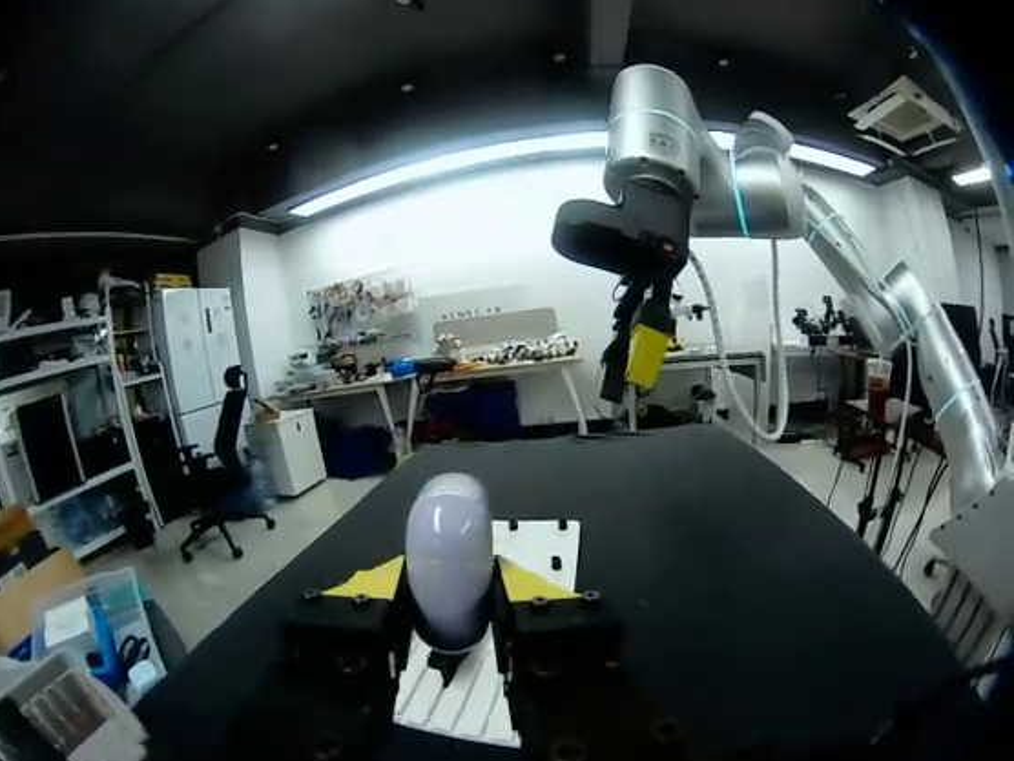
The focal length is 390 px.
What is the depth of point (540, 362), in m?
2.64
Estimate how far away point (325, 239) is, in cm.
350.6
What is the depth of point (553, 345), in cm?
277.9
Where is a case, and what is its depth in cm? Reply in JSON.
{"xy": [449, 561], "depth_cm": 8.7}
